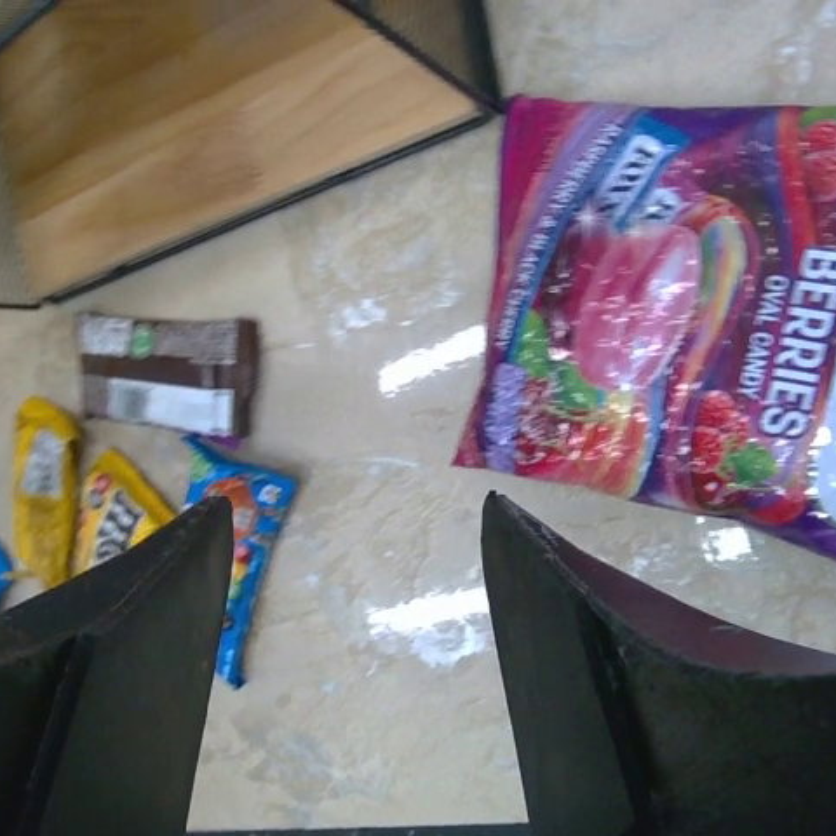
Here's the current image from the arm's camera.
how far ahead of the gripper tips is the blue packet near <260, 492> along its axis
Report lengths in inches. Around 4.0 inches.
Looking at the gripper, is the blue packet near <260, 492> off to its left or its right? Left.
